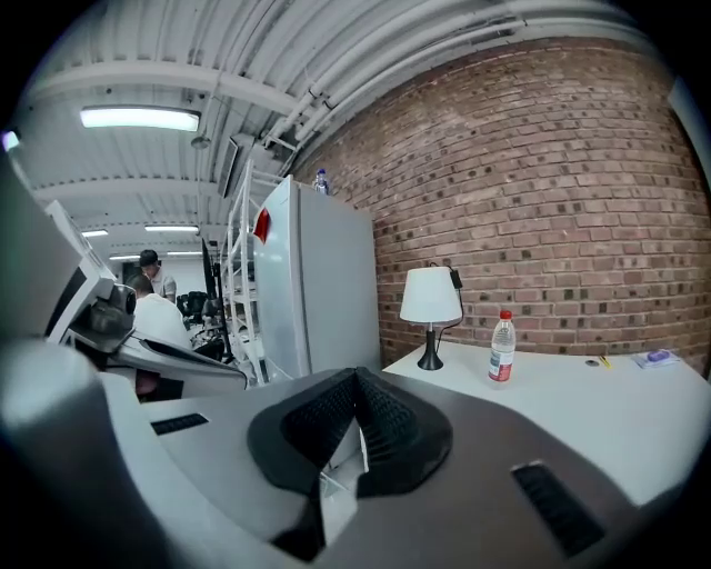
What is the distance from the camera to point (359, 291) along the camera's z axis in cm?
86.9

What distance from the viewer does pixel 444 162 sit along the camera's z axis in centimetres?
70.7

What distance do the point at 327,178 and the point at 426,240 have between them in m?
1.096

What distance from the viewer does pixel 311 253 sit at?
0.663 metres

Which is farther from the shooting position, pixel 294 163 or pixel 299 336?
pixel 294 163

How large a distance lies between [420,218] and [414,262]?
24.3cm

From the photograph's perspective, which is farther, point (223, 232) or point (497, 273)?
point (223, 232)

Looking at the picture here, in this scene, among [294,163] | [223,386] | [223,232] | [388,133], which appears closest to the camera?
[223,386]

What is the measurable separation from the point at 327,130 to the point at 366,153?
2.329 feet

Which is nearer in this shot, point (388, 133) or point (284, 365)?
point (284, 365)

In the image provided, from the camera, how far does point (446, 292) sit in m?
0.479

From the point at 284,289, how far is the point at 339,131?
155.0cm

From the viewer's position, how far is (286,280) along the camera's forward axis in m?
0.614

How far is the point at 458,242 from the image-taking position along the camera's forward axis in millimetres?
717

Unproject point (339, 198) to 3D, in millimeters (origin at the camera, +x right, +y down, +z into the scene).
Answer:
(-127, -689, 1263)

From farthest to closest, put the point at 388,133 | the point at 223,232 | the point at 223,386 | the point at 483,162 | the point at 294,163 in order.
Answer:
the point at 223,232, the point at 294,163, the point at 388,133, the point at 483,162, the point at 223,386

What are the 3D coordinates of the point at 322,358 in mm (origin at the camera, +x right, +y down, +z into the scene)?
(-139, 318, 679)

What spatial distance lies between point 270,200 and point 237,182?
6.610ft

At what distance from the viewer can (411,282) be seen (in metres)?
0.541

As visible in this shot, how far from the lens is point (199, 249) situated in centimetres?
369.1

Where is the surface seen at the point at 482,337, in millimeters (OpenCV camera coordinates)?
(590, 247, 652)

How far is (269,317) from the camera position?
0.781 meters

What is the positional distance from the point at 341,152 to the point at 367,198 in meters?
0.590
